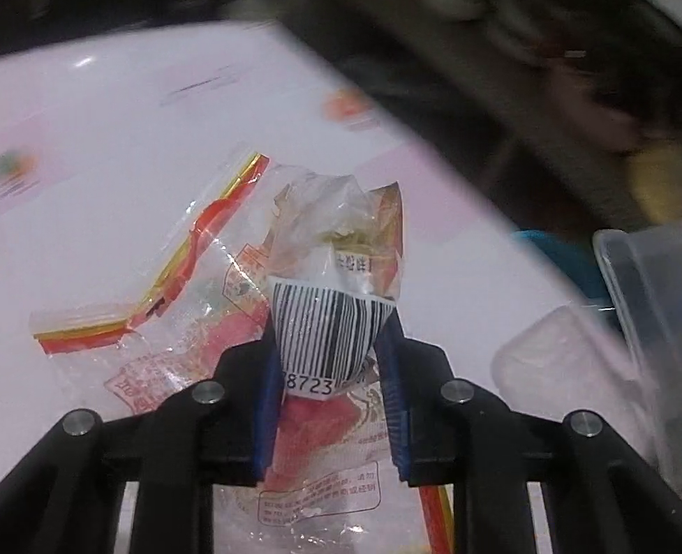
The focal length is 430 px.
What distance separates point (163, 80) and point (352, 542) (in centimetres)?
35.5

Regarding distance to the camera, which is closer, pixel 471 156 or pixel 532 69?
pixel 532 69

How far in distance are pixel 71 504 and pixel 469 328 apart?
0.24 m

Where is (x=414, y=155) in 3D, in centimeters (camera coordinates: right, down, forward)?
(5.9, -9.5, 32.8)

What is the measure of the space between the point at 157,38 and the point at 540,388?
43.6 centimetres

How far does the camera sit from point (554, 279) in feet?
0.96

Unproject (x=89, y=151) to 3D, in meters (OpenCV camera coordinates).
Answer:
(-0.179, -0.083, 0.256)

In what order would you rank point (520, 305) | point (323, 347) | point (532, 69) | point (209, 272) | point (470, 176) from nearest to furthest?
1. point (323, 347)
2. point (209, 272)
3. point (520, 305)
4. point (532, 69)
5. point (470, 176)

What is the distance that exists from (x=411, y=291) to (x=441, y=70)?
0.66 m

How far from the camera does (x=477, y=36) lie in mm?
751

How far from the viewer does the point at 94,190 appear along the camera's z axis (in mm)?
242

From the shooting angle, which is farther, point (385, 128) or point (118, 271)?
point (385, 128)

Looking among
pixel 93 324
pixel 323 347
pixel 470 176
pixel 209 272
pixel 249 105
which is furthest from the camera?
pixel 470 176

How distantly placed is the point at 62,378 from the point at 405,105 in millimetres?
1142

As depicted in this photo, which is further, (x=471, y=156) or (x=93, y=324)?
(x=471, y=156)

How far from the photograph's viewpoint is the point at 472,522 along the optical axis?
0.177ft

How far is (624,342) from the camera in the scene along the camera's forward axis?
0.28 m

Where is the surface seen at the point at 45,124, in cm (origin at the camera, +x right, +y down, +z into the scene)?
(-22.8, -10.7, 25.7)

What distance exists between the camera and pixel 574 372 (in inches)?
9.99

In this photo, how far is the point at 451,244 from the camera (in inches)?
11.34

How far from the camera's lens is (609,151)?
633mm

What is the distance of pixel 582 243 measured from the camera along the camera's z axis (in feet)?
2.71

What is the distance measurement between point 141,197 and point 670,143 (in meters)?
0.80
